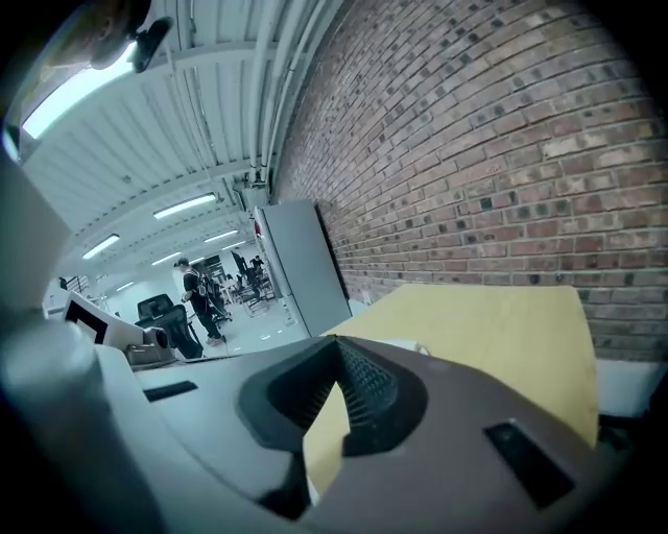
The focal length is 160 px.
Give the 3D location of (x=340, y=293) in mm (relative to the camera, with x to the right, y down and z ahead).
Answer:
(63, 321, 1709)

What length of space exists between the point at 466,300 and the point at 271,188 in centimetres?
396.7

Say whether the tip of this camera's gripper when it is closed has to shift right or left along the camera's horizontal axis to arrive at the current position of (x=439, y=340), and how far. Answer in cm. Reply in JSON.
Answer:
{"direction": "right", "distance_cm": 23.7}

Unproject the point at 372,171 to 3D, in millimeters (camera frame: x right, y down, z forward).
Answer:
(220, -553, 847)

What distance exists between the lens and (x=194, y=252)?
3.684m

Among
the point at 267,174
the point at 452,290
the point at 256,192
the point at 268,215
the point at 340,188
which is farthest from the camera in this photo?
the point at 256,192

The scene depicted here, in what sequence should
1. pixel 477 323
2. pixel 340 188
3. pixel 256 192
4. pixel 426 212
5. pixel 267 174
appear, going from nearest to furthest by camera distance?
1. pixel 477 323
2. pixel 426 212
3. pixel 340 188
4. pixel 267 174
5. pixel 256 192

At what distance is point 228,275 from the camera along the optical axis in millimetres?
3968

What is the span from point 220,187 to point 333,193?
3.223 meters

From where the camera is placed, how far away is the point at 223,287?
3892mm

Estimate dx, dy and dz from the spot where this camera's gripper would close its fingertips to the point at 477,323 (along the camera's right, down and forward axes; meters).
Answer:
(0.332, 0.083, 0.169)

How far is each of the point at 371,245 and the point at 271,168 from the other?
8.993ft

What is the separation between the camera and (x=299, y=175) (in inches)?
70.34

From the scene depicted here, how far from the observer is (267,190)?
326.1 centimetres

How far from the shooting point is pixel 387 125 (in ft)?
2.042

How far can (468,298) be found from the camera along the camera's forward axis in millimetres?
379

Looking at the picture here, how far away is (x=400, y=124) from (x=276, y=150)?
2.223 metres

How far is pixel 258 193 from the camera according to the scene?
3.376 meters

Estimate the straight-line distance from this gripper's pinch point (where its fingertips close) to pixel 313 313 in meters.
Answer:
1.521

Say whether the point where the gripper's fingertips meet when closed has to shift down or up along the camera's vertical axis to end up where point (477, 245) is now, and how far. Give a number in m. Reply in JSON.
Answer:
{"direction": "up", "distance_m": 0.130}

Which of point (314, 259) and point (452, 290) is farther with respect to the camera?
point (314, 259)

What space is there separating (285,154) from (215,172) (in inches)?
55.60

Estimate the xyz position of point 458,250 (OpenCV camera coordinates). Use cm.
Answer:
(54.8, -6.0, 59.4)

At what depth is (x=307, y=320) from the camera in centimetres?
151.1

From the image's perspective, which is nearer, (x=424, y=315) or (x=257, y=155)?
(x=424, y=315)

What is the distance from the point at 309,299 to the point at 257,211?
0.978m

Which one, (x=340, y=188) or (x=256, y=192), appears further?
(x=256, y=192)
